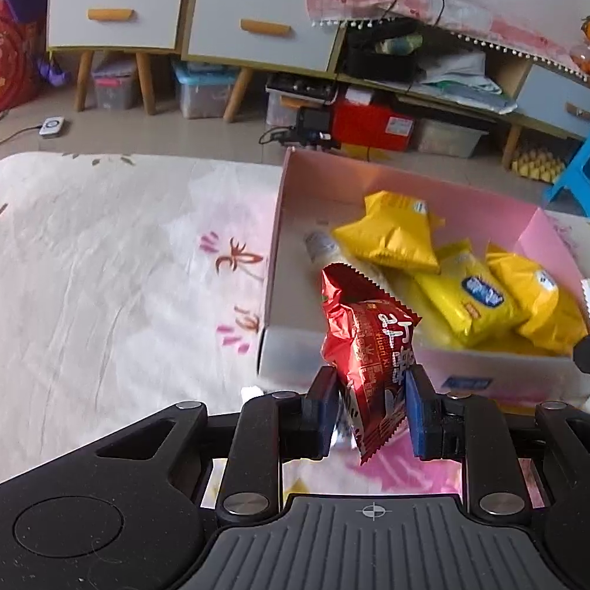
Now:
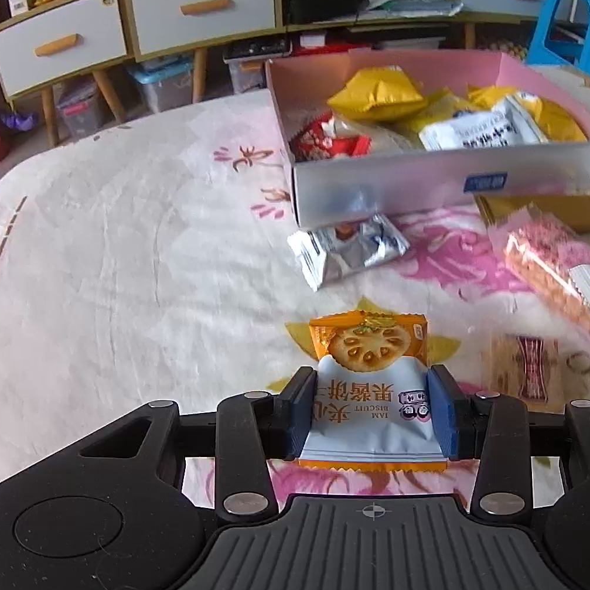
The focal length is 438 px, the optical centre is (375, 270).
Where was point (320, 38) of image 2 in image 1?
[367, 96]
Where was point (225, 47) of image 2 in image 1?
[271, 74]
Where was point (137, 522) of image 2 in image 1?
on the gripper
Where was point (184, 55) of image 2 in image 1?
[229, 68]
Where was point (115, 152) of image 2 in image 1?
[107, 189]
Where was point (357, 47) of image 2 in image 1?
[399, 116]
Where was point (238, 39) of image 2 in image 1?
[285, 71]
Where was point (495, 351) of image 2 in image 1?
hidden
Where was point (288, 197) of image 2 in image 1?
[260, 327]
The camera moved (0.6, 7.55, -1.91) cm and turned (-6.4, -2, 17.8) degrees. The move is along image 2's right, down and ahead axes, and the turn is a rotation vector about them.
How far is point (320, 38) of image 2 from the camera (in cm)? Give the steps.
Match in image 1: (367, 96)
Lens distortion: too large to triangulate
Depth by eye ≈ 107.5 cm
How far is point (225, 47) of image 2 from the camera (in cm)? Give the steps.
Match in image 1: (271, 74)
Lens distortion: too large to triangulate
Depth by eye ≈ 101.8 cm
